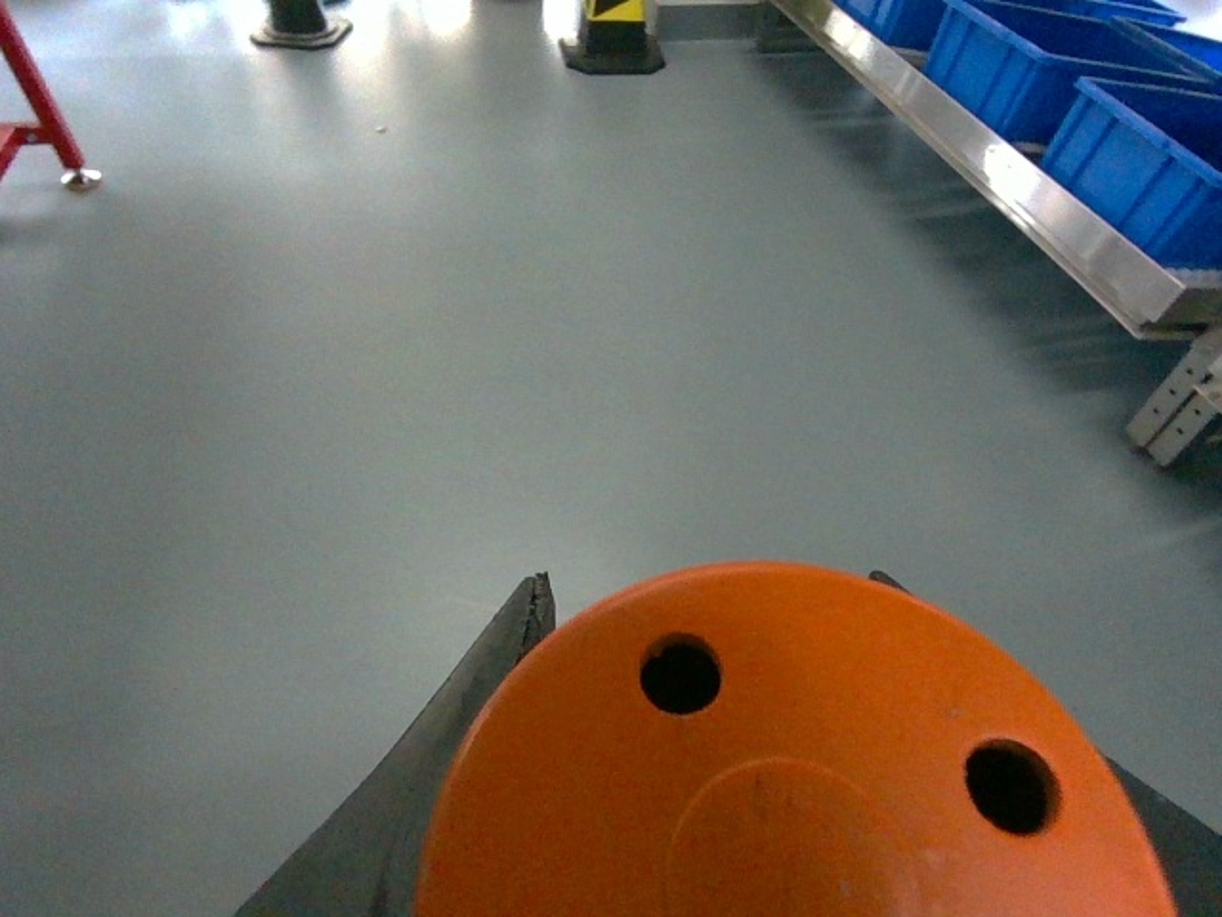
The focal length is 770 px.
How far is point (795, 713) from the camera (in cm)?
6.6
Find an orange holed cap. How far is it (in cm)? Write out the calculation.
Position in the image: (791, 755)
Opposite edges: (466, 739), (1085, 739)
Apparent size = 1085 − 466 = 619 px
True size ≈ 5.3 cm
Distance = focal length × true size / apparent size = 770 × 5.3 / 619 = 6.6 cm
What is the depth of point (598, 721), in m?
0.07
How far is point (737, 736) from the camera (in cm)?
6.6
